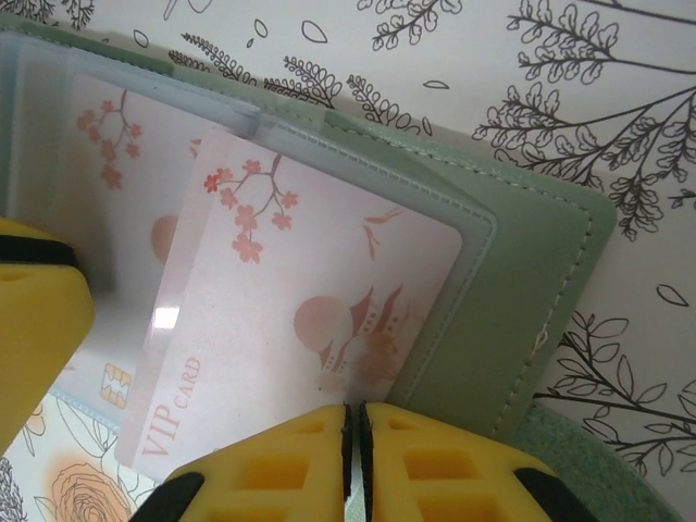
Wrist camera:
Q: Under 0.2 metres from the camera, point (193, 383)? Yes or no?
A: Yes
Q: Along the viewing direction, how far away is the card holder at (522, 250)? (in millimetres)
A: 80 millimetres
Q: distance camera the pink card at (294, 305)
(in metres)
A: 0.09 metres
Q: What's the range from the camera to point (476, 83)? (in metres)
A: 0.08 metres
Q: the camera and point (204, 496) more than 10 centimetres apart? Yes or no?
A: No
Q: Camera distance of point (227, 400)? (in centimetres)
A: 10 centimetres
